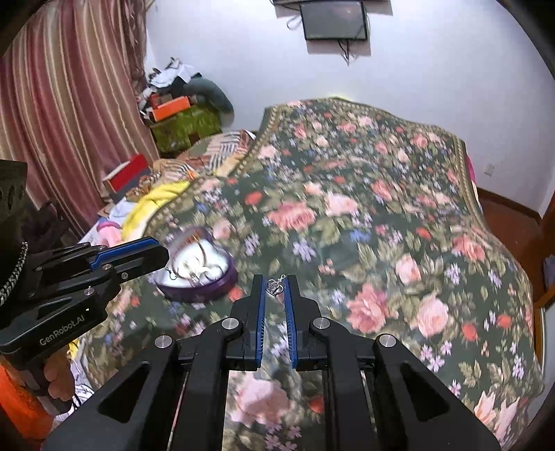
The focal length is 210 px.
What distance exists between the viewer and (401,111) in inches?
41.67

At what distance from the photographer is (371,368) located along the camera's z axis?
57 mm

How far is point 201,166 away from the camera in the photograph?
3.159 ft

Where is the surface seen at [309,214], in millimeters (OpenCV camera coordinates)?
(53, -21, 287)

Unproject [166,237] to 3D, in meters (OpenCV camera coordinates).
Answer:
(-0.169, 0.014, 0.321)

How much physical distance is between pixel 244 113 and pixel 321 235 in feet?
5.42

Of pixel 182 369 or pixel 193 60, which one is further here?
pixel 193 60

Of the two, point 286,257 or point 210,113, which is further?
point 210,113

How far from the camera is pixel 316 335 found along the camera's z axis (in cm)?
7.1

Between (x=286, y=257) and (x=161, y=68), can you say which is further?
(x=161, y=68)

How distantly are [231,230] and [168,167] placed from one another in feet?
2.60

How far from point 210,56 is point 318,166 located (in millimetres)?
1561

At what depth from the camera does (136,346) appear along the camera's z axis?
0.19m

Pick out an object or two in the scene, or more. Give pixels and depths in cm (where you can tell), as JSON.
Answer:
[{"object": "floral bedspread", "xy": [364, 208], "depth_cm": 28.6}, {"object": "round purple jewelry box", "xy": [199, 278], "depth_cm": 23.7}, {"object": "striped curtain", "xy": [63, 103]}]

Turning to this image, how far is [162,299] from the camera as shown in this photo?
241mm

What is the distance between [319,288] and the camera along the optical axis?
0.754 ft

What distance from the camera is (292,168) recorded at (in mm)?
549

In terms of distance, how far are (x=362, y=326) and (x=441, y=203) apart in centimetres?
43.7
